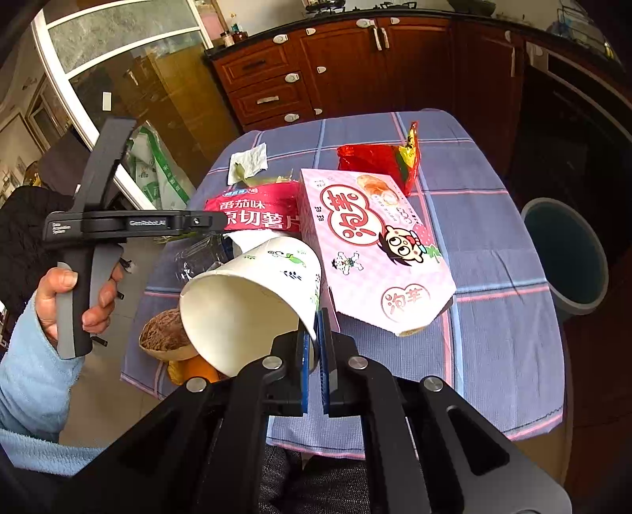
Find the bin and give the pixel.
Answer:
[569,261]

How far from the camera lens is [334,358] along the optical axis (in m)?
0.081

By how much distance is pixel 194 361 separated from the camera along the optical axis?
0.210m

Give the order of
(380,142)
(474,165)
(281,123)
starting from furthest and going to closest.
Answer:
1. (281,123)
2. (380,142)
3. (474,165)

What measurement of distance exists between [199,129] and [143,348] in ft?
3.428

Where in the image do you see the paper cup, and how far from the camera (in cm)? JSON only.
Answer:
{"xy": [253, 301], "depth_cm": 14.4}

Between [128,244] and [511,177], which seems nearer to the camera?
[511,177]

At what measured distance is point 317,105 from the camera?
108.7cm

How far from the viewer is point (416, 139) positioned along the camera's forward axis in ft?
0.915

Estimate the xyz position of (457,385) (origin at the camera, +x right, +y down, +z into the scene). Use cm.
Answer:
(13.0, 11.7, 16.7)

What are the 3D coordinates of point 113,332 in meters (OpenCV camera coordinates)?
(-1.132, 0.441, 0.982)

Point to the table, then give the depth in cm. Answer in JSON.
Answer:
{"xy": [494, 336], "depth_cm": 18.0}

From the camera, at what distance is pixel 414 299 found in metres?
0.165

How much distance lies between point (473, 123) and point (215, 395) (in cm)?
136.6

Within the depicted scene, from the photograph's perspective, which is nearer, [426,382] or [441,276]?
[426,382]

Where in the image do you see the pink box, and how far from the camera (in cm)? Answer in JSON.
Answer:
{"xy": [371, 245], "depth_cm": 19.6}

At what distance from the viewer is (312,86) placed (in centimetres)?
100.3

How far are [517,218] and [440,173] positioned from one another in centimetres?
13.9

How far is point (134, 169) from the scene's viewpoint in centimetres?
91.5

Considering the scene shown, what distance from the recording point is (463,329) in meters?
0.196

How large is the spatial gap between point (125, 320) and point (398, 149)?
4.761 feet
